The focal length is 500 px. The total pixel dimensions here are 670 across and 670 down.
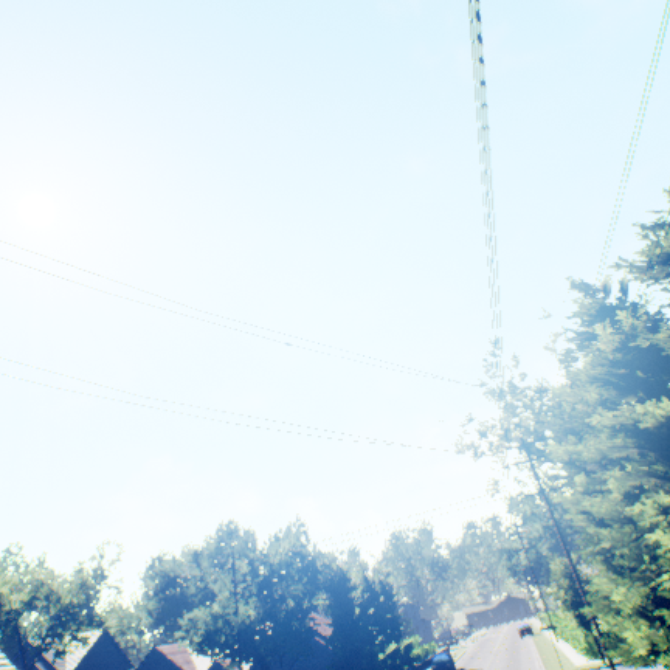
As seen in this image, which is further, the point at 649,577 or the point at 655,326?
the point at 649,577

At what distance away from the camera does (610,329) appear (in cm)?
1315

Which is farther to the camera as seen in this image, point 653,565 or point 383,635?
point 383,635

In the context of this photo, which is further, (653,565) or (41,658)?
(41,658)

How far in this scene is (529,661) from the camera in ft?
135

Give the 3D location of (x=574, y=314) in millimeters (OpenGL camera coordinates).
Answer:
(7166, 642, -14647)

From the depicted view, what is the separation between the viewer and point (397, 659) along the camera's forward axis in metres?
47.7

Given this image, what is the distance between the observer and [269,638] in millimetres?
42288

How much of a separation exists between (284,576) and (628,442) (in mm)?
34164

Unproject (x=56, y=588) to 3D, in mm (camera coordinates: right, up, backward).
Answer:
(-28046, -25556, -51094)

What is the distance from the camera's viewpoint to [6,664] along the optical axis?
18.2 m

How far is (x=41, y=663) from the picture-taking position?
53911 mm

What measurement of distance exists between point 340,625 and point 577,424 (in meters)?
31.6

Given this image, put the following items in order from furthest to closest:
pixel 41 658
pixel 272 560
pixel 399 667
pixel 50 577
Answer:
pixel 41 658, pixel 50 577, pixel 399 667, pixel 272 560

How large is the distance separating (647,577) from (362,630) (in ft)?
102

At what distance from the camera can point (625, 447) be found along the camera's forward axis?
41.3 feet

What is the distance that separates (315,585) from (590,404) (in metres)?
37.3

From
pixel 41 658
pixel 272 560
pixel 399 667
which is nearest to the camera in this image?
pixel 272 560

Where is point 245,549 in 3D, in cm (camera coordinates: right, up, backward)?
(-782, -1894, -4434)

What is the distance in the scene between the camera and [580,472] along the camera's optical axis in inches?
881

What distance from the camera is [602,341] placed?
13.3 meters

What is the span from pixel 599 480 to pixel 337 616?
101 ft

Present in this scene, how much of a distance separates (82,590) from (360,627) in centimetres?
2952
